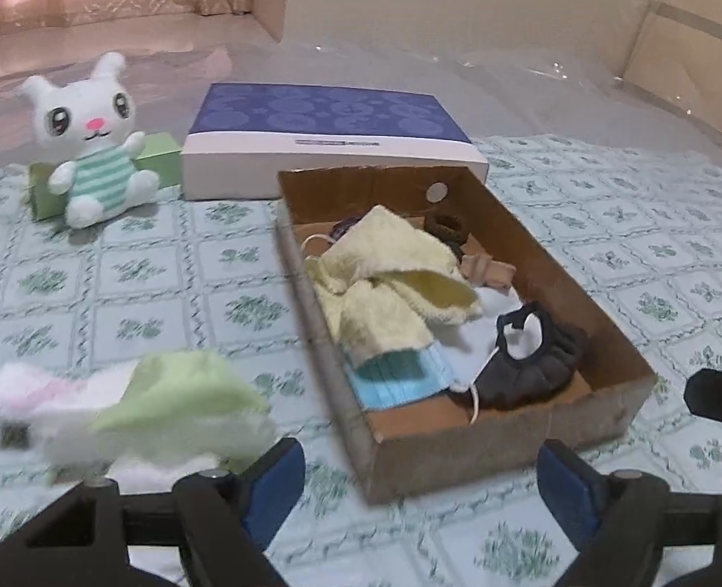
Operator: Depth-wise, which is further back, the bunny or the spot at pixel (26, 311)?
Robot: the bunny
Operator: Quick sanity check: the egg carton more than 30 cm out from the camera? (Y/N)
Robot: egg carton not visible
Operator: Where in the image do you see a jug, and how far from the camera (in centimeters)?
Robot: not in this picture
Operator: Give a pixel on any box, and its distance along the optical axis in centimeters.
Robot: (501, 438), 31.0 cm
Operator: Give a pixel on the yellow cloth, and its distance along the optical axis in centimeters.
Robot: (387, 281), 42.0 cm
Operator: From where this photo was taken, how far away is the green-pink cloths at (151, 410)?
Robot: approx. 27.0 cm
